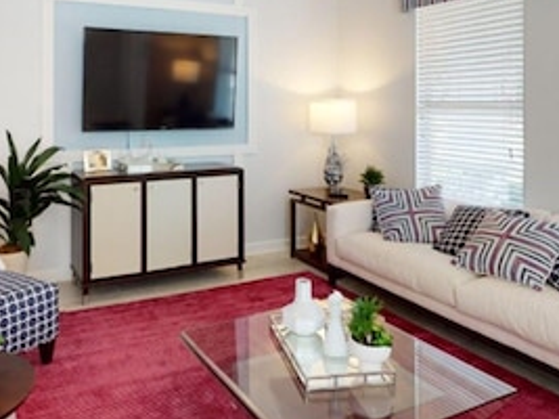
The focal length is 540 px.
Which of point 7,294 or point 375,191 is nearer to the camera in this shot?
point 7,294

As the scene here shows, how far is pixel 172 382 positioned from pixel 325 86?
332cm

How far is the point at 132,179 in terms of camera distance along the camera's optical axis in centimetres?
372

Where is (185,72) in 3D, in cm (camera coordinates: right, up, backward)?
(-78, 111, -416)

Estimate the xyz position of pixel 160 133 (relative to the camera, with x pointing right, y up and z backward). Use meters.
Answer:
(-1.01, 0.63, -4.28)

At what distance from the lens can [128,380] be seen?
8.73 ft

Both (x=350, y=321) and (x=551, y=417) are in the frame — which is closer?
(x=350, y=321)

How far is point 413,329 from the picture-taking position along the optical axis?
11.3 feet

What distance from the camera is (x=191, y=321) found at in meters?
3.38

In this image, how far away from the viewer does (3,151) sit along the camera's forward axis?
362cm

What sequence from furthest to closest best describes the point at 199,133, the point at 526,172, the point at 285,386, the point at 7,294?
the point at 199,133 → the point at 526,172 → the point at 7,294 → the point at 285,386

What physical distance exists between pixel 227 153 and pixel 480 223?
2147mm

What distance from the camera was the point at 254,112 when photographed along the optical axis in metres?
4.75

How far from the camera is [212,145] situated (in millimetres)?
4580

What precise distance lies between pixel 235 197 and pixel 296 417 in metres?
2.49

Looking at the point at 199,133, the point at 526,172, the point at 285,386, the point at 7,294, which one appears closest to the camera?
the point at 285,386

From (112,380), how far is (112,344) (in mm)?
402

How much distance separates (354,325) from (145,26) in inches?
118

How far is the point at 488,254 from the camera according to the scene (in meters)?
3.12

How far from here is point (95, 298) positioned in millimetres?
3733

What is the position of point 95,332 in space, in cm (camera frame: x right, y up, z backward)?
(-112, -73, -317)

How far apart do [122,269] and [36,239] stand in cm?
74
